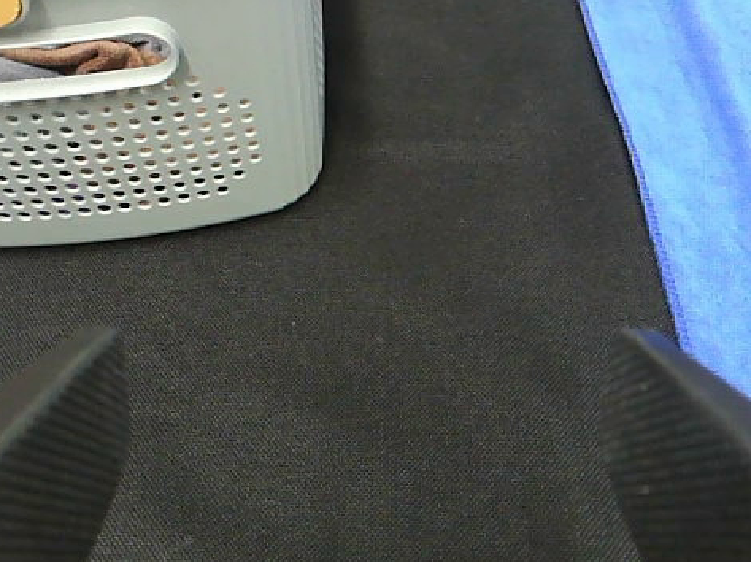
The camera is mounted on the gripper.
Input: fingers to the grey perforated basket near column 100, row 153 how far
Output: 29.5 cm
